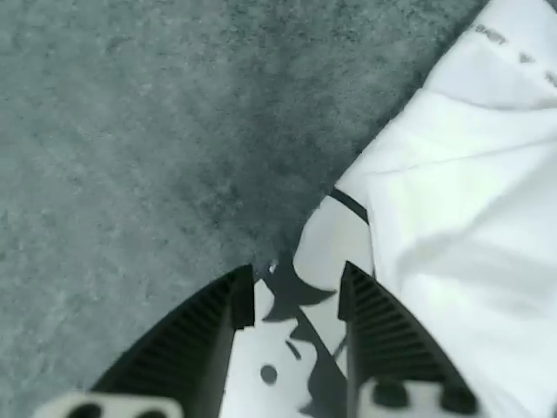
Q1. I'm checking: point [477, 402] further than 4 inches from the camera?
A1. no

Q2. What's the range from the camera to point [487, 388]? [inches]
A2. 6.2 inches

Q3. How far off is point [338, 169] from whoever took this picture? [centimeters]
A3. 18.8 centimeters

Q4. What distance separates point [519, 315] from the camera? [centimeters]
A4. 15.4 centimeters

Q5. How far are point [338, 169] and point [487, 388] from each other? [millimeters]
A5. 110 millimeters

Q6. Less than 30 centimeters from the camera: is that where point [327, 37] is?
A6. yes

